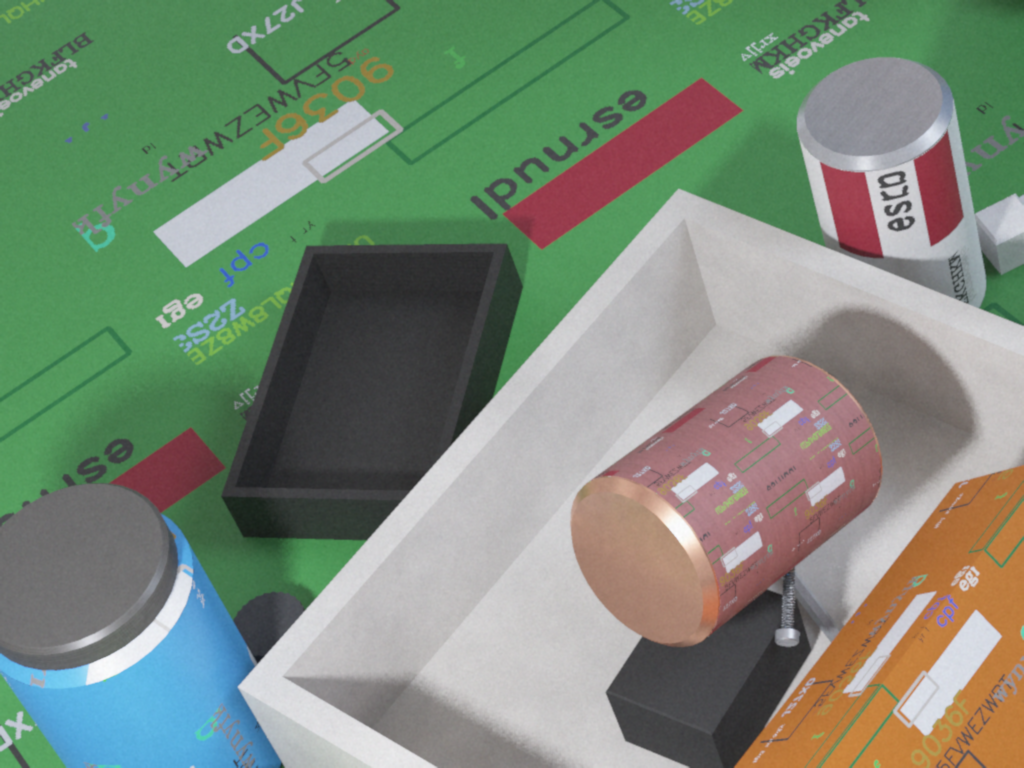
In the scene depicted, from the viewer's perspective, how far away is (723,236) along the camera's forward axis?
3.863 feet

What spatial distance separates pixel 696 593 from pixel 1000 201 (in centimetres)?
30.3

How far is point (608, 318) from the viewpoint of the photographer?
117.0 centimetres

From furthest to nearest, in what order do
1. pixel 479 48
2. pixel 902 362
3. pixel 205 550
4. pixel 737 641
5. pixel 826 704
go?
pixel 479 48 > pixel 205 550 > pixel 902 362 > pixel 737 641 > pixel 826 704

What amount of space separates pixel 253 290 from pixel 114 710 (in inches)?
13.02

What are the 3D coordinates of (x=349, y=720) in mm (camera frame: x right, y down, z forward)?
(-63, 131, 1060)

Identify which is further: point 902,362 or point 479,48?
point 479,48

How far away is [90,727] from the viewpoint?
41.81 inches

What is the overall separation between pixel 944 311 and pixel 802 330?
0.301 ft

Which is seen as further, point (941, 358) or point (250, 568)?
point (250, 568)

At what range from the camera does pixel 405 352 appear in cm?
127.8

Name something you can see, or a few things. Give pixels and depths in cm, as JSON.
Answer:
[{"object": "block", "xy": [1002, 233], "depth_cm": 120.6}, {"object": "can", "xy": [893, 174], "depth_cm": 112.0}]

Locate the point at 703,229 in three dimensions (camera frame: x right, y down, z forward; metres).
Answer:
(0.084, -0.067, 1.184)

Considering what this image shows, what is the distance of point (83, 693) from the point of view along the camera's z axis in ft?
3.42

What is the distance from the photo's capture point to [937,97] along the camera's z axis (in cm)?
112.9

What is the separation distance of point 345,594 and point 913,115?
307 millimetres

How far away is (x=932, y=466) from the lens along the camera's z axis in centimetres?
115.8

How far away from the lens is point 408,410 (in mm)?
1254
